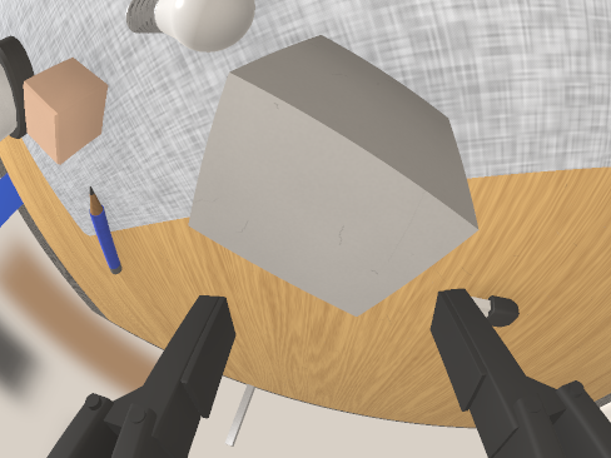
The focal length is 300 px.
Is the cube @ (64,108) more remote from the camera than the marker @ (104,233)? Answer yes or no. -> no
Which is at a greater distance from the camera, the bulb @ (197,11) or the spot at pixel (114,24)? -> the spot at pixel (114,24)
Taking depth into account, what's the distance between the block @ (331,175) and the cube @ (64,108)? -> 14.3cm
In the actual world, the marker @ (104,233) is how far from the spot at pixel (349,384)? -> 30.6cm
